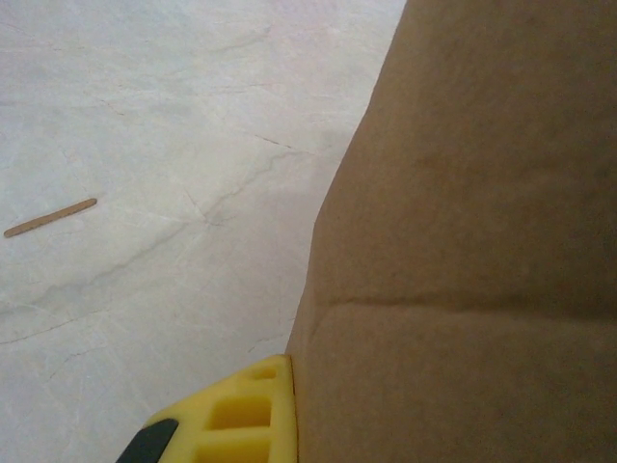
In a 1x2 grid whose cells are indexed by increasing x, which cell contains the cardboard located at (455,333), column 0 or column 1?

column 1

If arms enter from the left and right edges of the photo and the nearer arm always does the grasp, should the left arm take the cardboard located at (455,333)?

no

